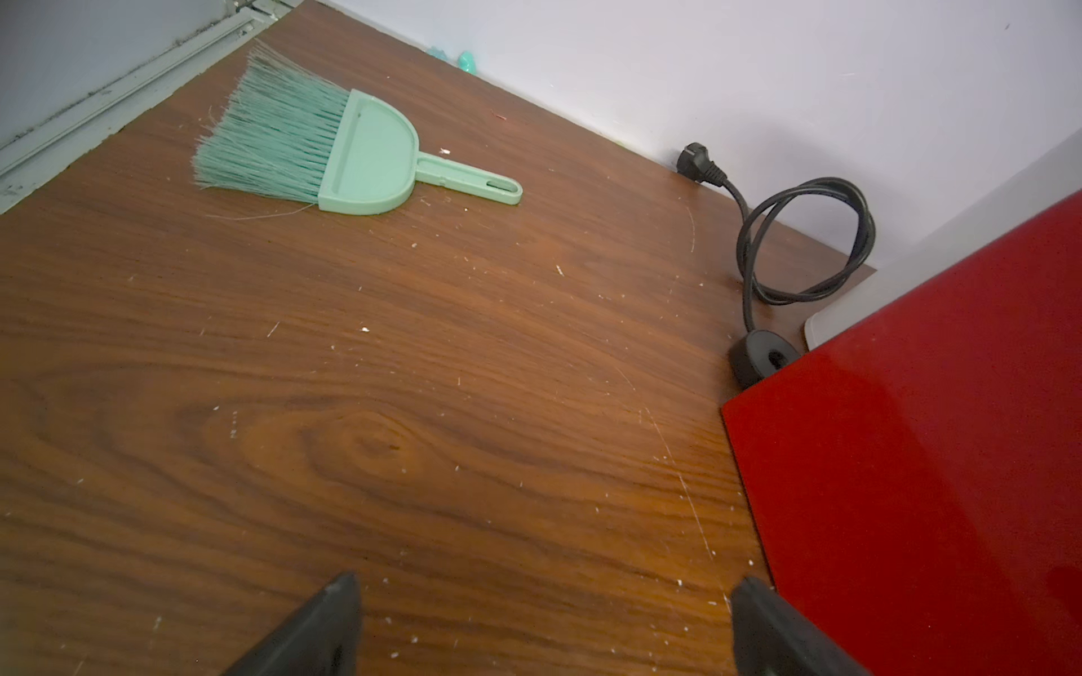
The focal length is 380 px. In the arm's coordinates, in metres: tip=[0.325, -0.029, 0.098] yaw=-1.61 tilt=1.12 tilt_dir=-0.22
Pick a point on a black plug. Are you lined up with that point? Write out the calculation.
Black plug: at (696, 167)
Where the gripper would land, going straight down: (468, 599)
Error right in the image ≈ 0.207 m
Error up in the image ≈ 0.389 m
Image right, in the arm's axes = (cos(yaw), sin(yaw)) = (cos(-1.61), sin(-1.61)) = (-0.039, -0.999)
Image up, in the arm's axes = (-sin(yaw), cos(yaw)) = (0.999, -0.039)
Move = error right · image right + error up · image up = 0.207 · (-0.039, -0.999) + 0.389 · (0.999, -0.039) = (0.381, -0.222) m
Target = tip + move = (0.325, -0.029) + (0.381, -0.222) = (0.706, -0.251) m
Distance to move = √(0.381² + (-0.222)²) = 0.441 m
Lined up (within 0.02 m)? 0.441 ≥ 0.02, so no
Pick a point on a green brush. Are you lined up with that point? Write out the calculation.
Green brush: at (310, 142)
Where the gripper would land, going straight down: (468, 599)
Error right in the image ≈ -0.137 m
Error up in the image ≈ 0.241 m
Image right, in the arm's axes = (cos(yaw), sin(yaw)) = (cos(-1.61), sin(-1.61)) = (-0.039, -0.999)
Image up, in the arm's axes = (-sin(yaw), cos(yaw)) = (0.999, -0.039)
Move = error right · image right + error up · image up = -0.137 · (-0.039, -0.999) + 0.241 · (0.999, -0.039) = (0.246, 0.127) m
Target = tip + move = (0.325, -0.029) + (0.246, 0.127) = (0.571, 0.098) m
Distance to move = √(0.246² + 0.127²) = 0.277 m
Lined up (within 0.02 m)? 0.277 ≥ 0.02, so no
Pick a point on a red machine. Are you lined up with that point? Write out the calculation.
Red machine: at (907, 444)
Where the gripper would land, going straight down: (468, 599)
Error right in the image ≈ 0.173 m
Error up in the image ≈ 0.054 m
Image right, in the arm's axes = (cos(yaw), sin(yaw)) = (cos(-1.61), sin(-1.61)) = (-0.039, -0.999)
Image up, in the arm's axes = (-sin(yaw), cos(yaw)) = (0.999, -0.039)
Move = error right · image right + error up · image up = 0.173 · (-0.039, -0.999) + 0.054 · (0.999, -0.039) = (0.047, -0.175) m
Target = tip + move = (0.325, -0.029) + (0.047, -0.175) = (0.372, -0.204) m
Distance to move = √(0.047² + (-0.175)²) = 0.181 m
Lined up (within 0.02 m)? 0.181 ≥ 0.02, so no
